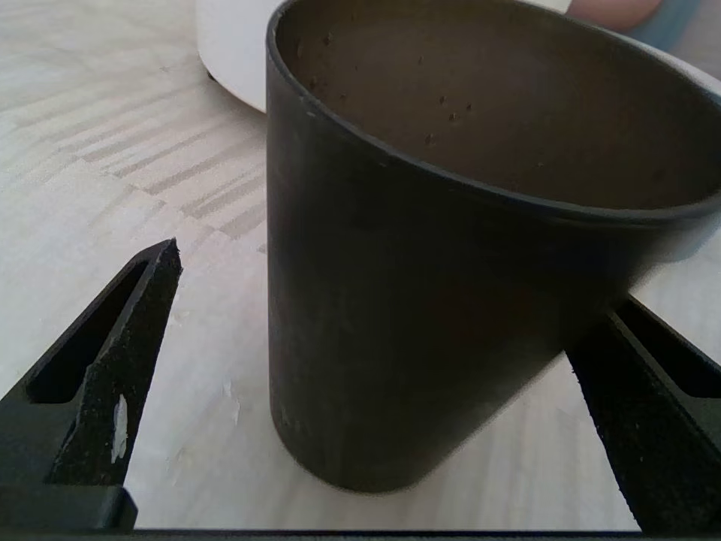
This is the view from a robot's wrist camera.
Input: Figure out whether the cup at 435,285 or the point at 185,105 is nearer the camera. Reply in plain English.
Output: The cup at 435,285 is closest.
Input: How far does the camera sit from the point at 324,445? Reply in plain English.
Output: The camera is 12.4 cm from the point at 324,445.
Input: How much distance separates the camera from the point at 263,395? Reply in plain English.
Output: I'd say 15.8 cm.
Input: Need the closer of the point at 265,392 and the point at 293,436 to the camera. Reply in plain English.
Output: Closer: the point at 293,436
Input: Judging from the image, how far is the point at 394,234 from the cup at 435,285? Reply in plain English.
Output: About 1.0 cm apart.
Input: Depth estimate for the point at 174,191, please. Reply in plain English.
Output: Maybe 21.9 cm.
